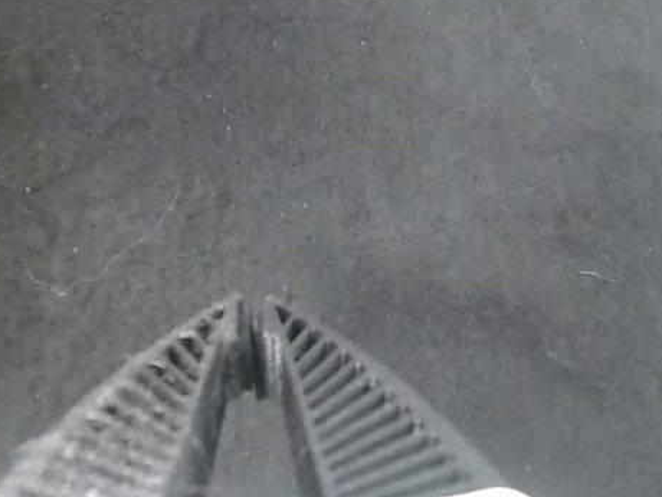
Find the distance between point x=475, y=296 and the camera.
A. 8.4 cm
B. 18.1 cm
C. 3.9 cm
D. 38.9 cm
B
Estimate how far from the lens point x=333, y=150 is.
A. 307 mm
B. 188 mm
B
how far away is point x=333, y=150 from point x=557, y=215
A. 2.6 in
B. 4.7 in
A
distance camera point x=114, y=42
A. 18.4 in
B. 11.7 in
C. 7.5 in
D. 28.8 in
C
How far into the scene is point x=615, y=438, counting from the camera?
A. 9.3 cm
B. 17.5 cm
B
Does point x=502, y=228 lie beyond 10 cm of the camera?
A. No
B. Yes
B
